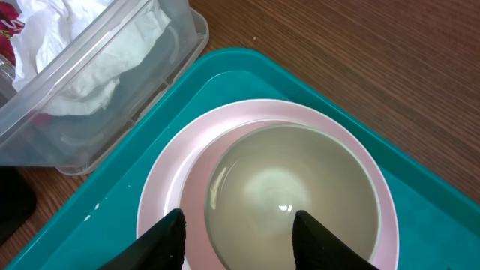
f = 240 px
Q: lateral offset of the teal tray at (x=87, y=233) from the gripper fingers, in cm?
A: left 12.7 cm
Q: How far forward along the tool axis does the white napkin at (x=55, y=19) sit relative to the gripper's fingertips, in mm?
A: 148 mm
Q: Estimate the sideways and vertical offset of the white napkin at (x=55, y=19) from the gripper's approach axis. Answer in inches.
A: left 6.0 in / up 2.9 in
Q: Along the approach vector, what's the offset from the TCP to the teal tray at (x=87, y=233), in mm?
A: 77 mm
